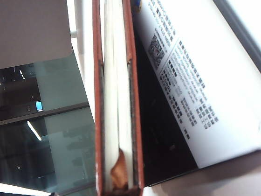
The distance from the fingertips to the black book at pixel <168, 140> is 8 cm.
